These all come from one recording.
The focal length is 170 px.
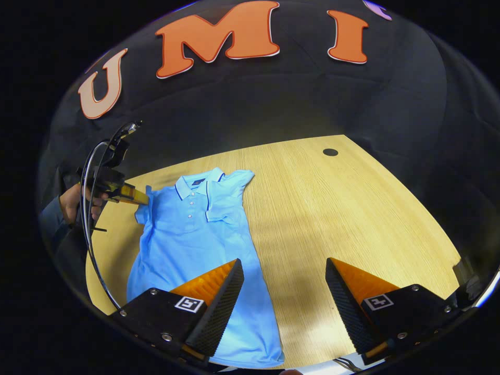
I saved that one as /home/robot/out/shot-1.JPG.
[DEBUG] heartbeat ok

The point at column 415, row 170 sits 16.8 in from the camera.
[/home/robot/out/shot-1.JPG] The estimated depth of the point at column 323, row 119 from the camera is 20.6 in.
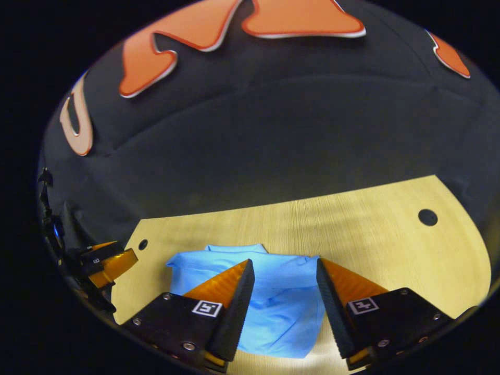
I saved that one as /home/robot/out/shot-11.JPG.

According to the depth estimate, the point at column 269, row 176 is 12.6 in from the camera.
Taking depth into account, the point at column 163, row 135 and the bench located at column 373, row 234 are 17.3 in apart.
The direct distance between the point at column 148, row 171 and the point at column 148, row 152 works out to 2.6 in.
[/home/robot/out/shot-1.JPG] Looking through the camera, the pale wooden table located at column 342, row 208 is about 12.1 in away.
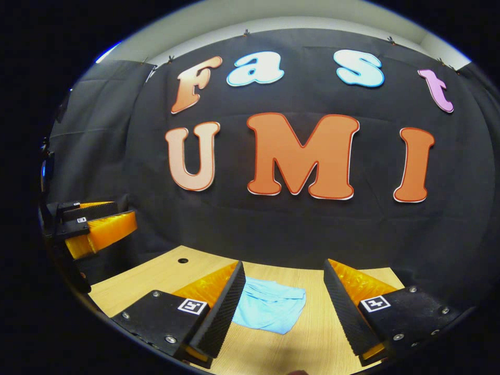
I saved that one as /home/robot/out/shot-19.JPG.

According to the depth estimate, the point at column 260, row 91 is 20.7 in from the camera.
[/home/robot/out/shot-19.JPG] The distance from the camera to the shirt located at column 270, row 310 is 14.5 in.
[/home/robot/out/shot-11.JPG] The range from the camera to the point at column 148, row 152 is 11.4 in.
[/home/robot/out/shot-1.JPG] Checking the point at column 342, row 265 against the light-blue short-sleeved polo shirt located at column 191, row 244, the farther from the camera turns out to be the light-blue short-sleeved polo shirt located at column 191, row 244.
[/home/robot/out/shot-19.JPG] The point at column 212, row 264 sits 27.5 in from the camera.
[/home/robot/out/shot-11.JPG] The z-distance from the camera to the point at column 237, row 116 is 8.6 in.
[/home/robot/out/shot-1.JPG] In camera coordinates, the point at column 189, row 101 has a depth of 17.2 in.
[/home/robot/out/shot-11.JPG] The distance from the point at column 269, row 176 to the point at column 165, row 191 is 10.9 in.
